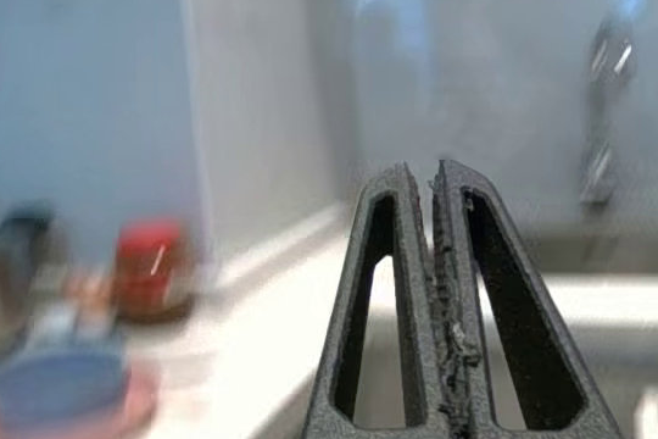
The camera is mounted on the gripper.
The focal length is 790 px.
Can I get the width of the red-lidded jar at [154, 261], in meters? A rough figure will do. Something like 0.09 m.
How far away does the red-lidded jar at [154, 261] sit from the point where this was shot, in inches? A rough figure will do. About 36 in from the camera.
